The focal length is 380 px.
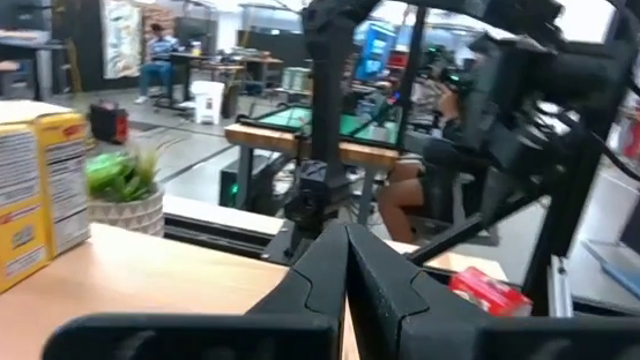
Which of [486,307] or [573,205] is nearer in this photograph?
[486,307]

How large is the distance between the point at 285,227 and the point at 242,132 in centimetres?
100.9

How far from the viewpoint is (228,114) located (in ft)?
16.74

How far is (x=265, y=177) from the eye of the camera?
2083 millimetres

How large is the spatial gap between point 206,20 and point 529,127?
5.12m

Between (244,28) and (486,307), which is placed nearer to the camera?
(486,307)

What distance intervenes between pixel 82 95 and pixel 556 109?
16.027 feet

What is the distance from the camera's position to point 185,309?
28.9 cm

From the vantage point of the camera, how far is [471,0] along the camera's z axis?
16.87 inches

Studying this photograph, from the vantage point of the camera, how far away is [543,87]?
0.40 metres

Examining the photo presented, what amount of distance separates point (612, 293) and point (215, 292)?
302.3 cm

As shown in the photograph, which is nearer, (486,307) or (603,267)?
(486,307)

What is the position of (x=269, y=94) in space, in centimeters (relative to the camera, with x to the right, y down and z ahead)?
(-67.9, -115.8, 501.2)

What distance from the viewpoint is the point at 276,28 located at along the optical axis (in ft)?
15.84

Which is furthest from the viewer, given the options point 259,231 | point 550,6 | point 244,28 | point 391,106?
point 244,28

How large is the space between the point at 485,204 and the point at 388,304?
504 mm

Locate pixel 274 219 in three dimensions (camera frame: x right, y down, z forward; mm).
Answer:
(-97, 84, 788)

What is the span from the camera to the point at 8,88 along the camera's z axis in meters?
3.23

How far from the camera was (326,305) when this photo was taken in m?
0.06

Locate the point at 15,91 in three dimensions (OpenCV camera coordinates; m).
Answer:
(-2.761, -0.801, 3.304)

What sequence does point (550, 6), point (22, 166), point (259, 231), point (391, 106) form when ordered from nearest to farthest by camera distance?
point (22, 166) → point (550, 6) → point (259, 231) → point (391, 106)

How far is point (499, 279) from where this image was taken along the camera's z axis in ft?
2.20

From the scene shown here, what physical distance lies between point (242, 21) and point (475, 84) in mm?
4941
